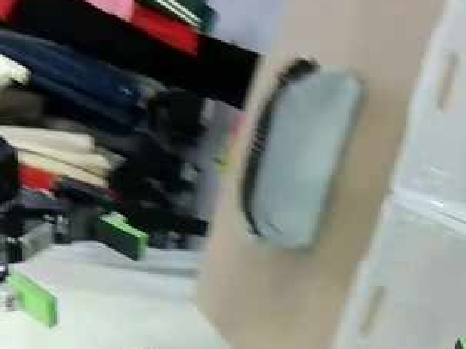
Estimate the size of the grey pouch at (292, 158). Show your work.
Physical size ≈ 20.5 cm
Edges: (267, 242), (321, 69)
Size in the image = √((321 - 267)² + (242 - 69)²) = 181 px
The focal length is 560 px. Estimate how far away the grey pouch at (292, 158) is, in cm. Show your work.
Distance = focal length · physical size / size in the image = 560 · 20.5 / 181 = 63.4 cm
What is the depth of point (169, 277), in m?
2.051
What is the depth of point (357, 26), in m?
0.662
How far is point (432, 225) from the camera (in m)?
0.485
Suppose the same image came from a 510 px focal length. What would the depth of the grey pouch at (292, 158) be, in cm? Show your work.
Distance = focal length · physical size / size in the image = 510 · 20.5 / 181 = 57.8 cm
